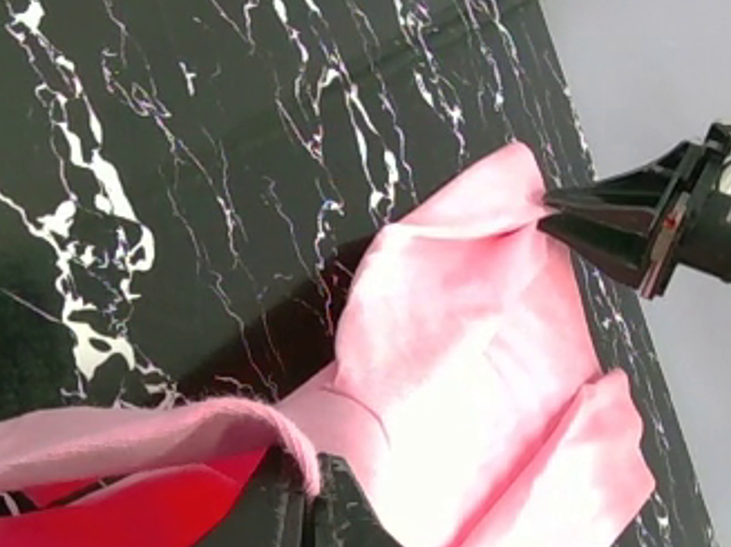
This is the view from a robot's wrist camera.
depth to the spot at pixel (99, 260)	33.8 cm
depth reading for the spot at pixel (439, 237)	53.8 cm
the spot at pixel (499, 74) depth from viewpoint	71.3 cm
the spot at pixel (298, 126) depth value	47.2 cm
